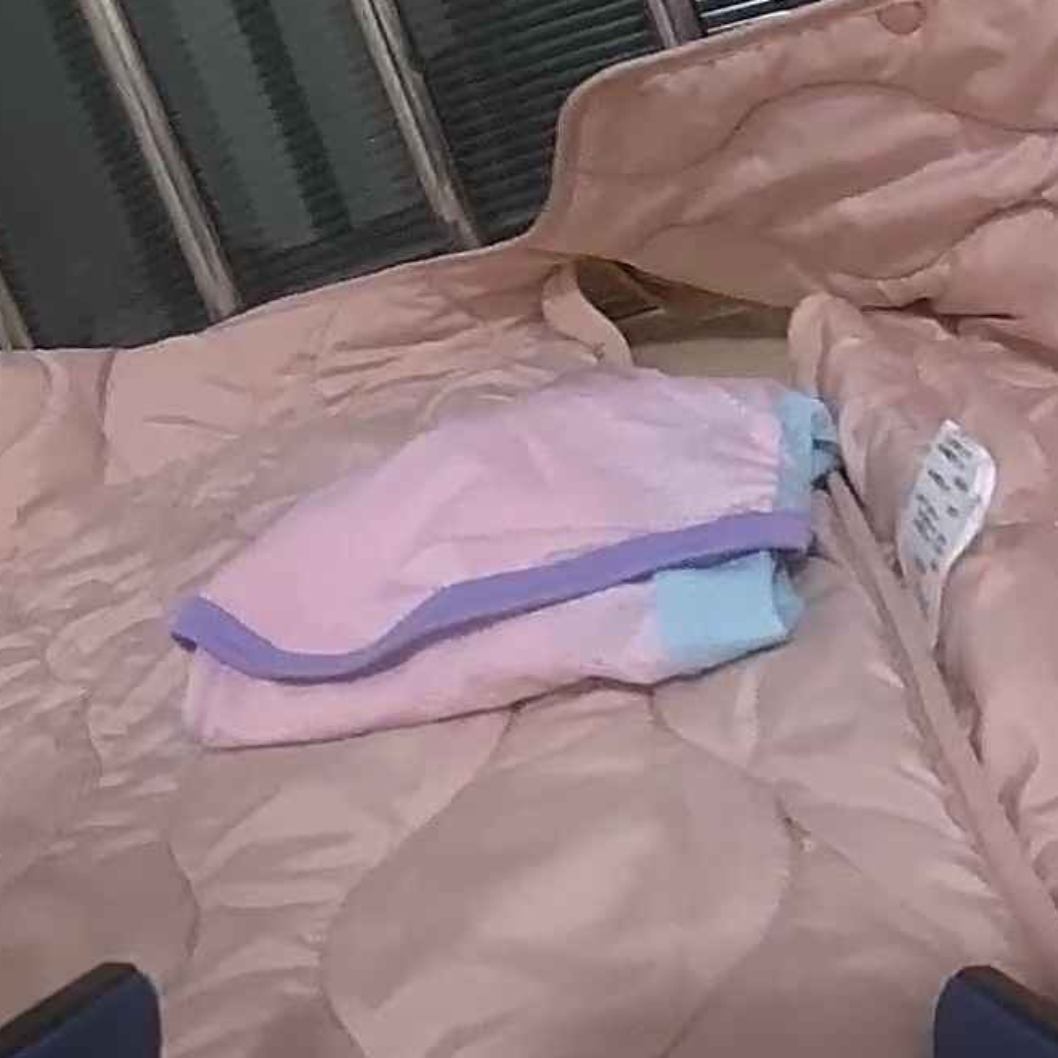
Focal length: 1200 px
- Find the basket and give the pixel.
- No basket in view, so I can't say.
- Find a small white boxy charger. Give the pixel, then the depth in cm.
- No small white boxy charger in view, so I can't say.
